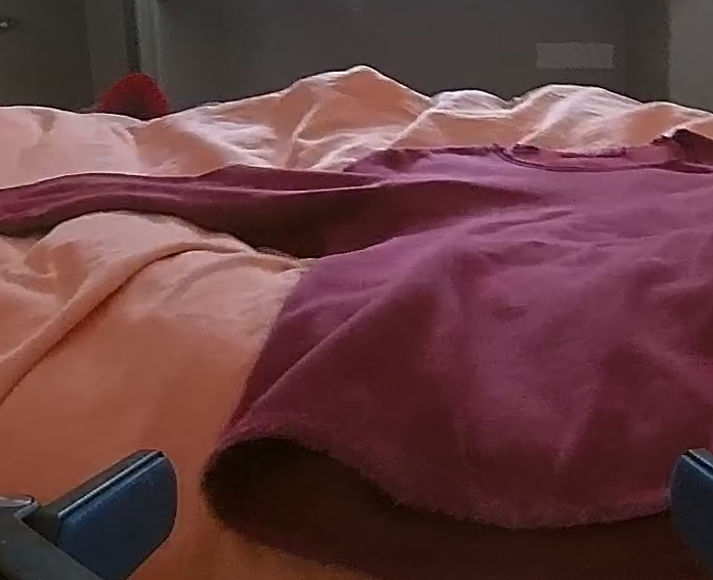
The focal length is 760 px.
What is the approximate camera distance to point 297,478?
0.830ft

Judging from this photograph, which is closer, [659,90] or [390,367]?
[390,367]

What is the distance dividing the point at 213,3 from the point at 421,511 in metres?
2.287

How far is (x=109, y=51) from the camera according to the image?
8.084 ft

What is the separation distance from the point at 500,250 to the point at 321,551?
207 mm

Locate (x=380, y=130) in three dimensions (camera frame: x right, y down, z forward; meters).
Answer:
(0.024, -0.167, 0.795)

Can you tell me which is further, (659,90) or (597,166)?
(659,90)

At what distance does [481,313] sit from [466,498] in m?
0.103

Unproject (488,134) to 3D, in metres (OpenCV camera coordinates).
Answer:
(0.127, -0.151, 0.727)

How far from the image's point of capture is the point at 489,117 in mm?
753

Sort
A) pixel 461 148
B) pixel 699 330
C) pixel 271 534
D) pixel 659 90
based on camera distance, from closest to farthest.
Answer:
pixel 271 534 < pixel 699 330 < pixel 461 148 < pixel 659 90

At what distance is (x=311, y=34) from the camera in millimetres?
2380

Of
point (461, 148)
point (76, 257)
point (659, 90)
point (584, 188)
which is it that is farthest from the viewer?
point (659, 90)

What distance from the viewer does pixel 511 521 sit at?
22.7cm

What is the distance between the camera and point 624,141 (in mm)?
672

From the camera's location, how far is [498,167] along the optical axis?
0.613 metres

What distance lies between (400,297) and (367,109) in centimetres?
57.4

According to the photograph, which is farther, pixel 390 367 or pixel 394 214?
pixel 394 214

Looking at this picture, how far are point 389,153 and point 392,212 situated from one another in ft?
0.404

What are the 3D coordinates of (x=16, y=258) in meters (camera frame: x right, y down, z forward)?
(-0.184, -0.016, 0.384)

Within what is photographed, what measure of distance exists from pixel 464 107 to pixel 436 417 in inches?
24.65

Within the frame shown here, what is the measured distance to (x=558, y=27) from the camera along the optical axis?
7.475 feet

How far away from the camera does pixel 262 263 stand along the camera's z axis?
1.213ft
